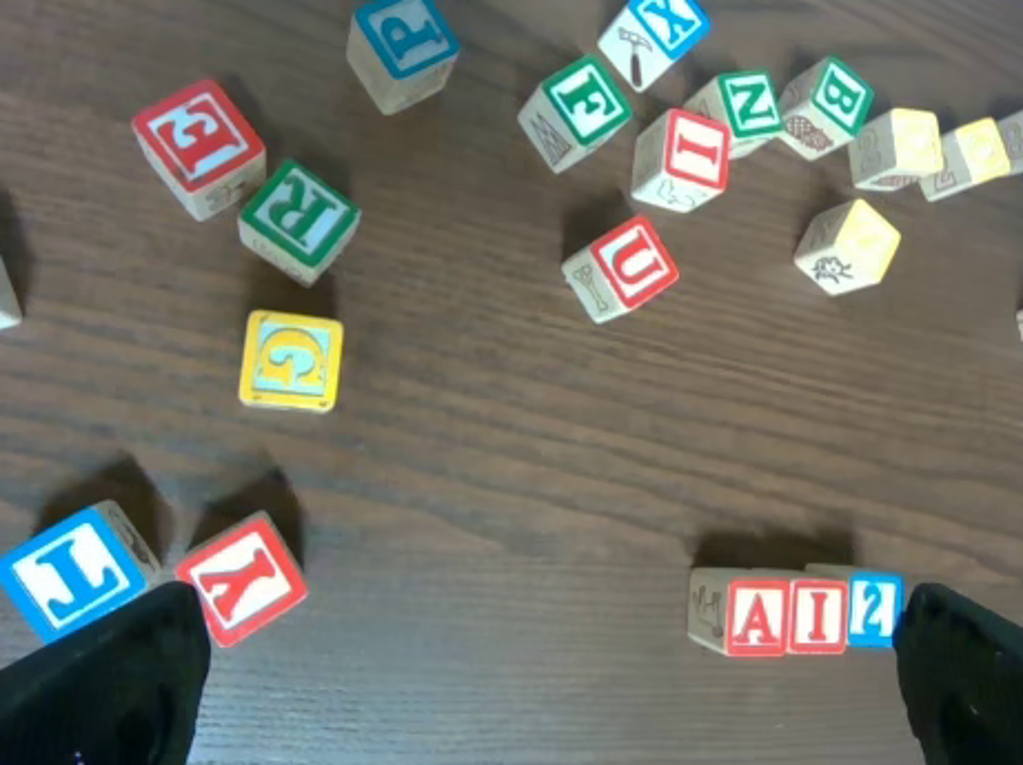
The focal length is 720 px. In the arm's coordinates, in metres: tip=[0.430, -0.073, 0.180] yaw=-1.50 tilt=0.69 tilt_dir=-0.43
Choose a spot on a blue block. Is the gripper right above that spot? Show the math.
Blue block: pixel (69, 575)
Spot straight below the gripper: (356, 527)
Gap right in the picture ≈ -0.085 m
Gap up in the picture ≈ -0.010 m
Picture right, in the arm's axes = (cos(yaw), sin(yaw)) = (cos(-1.50), sin(-1.50)) = (0.071, -0.997)
Picture up, in the arm's axes = (-sin(yaw), cos(yaw)) = (0.997, 0.071)
Move = gap right × picture right + gap up × picture up = -0.085 × (0.071, -0.997) + (-0.010) × (0.997, 0.071) = (-0.016, 0.084) m
Goal = tip + move = (0.430, -0.073) + (-0.016, 0.084) = (0.414, 0.011) m
Length of the move = √((-0.016)² + 0.084²) = 0.086 m
Lined up (within 0.02 m)? 0.086 ≥ 0.02, so no
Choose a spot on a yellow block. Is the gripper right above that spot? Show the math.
Yellow block: pixel (291, 358)
Spot straight below the gripper: (356, 527)
Gap right in the picture ≈ -0.027 m
Gap up in the picture ≈ 0.057 m
Picture right, in the arm's axes = (cos(yaw), sin(yaw)) = (cos(-1.50), sin(-1.50)) = (0.071, -0.997)
Picture up, in the arm's axes = (-sin(yaw), cos(yaw)) = (0.997, 0.071)
Move = gap right × picture right + gap up × picture up = -0.027 × (0.071, -0.997) + 0.057 × (0.997, 0.071) = (0.055, 0.031) m
Goal = tip + move = (0.430, -0.073) + (0.055, 0.031) = (0.485, -0.042) m
Length of the move = √(0.055² + 0.031²) = 0.063 m
Lined up (within 0.02 m)? 0.063 ≥ 0.02, so no
